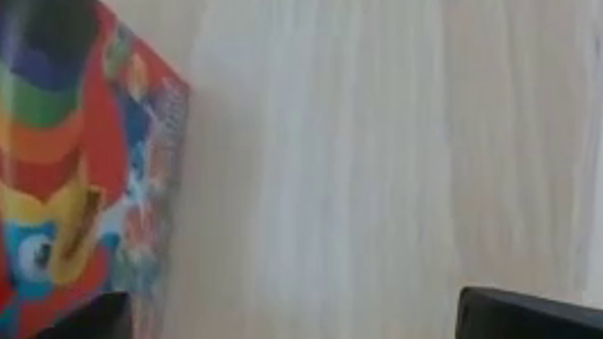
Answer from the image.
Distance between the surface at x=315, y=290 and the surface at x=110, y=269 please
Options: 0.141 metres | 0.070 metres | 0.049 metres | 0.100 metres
0.049 metres

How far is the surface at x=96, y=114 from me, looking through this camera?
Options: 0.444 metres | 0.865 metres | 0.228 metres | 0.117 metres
0.117 metres

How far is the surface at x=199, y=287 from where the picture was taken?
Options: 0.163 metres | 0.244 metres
0.163 metres

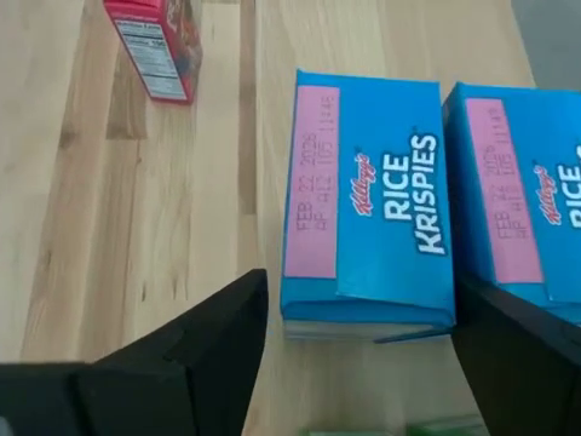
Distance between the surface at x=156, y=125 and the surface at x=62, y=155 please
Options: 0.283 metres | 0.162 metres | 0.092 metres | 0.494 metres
0.092 metres

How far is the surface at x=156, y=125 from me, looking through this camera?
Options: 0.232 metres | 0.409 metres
0.409 metres

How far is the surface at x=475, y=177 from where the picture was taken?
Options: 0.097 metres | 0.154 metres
0.097 metres

